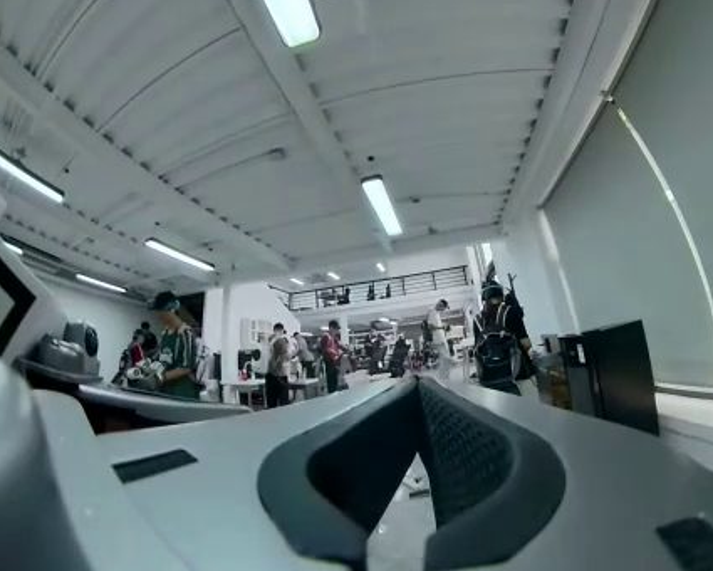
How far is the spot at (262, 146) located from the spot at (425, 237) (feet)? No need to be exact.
9

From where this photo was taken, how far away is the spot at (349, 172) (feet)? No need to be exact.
7

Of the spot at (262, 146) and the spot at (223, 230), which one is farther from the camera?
spot at (223, 230)

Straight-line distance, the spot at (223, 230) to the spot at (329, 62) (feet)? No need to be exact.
8

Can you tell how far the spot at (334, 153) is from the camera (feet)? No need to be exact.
7

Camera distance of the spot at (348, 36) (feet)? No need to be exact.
4

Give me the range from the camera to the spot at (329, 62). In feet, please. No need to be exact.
4

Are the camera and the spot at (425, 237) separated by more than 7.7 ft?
yes

